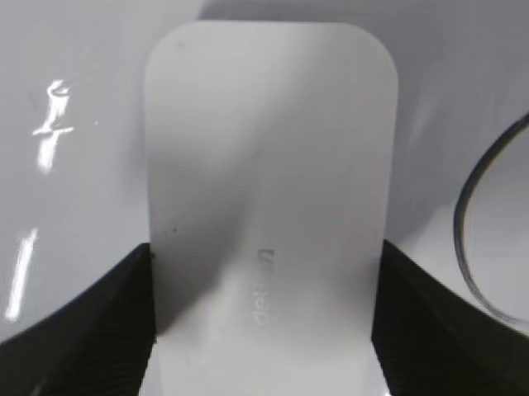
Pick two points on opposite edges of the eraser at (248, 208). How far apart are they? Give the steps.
Actual size ≈ 6.0 cm
Opposite edges: (149, 208), (386, 208)
Apparent size = 386 - 149 = 237 px
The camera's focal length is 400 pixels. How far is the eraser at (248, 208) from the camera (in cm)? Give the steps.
Distance from the camera = focal length · actual size / apparent size = 400 · 6.0 / 237 = 10.1 cm
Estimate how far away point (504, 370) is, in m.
0.061
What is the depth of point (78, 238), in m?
0.165
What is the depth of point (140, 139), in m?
0.149
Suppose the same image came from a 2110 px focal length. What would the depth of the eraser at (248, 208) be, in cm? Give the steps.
Distance from the camera = focal length · actual size / apparent size = 2110 · 6.0 / 237 = 53.4 cm
